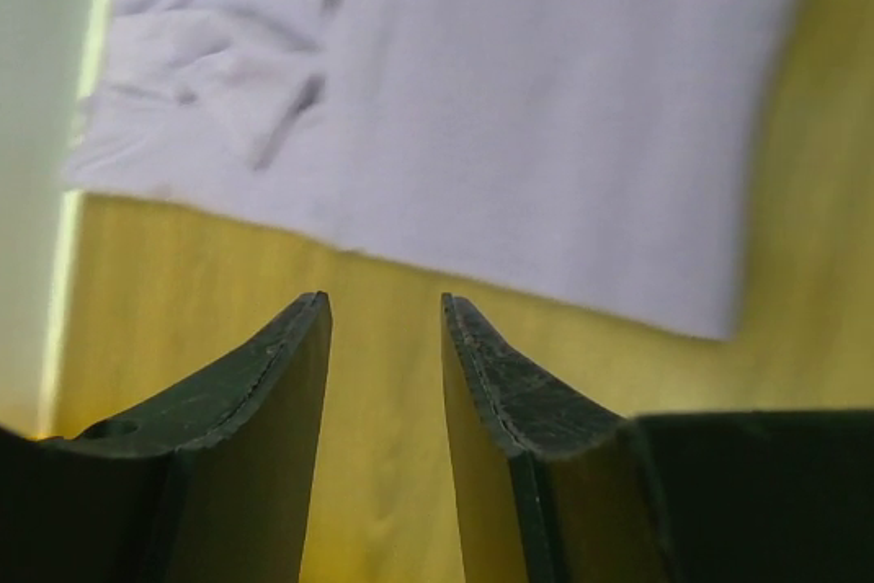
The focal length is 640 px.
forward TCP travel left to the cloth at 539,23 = 17.3 centimeters
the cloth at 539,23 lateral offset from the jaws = 6.6 centimeters to the right
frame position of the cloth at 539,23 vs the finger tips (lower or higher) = higher
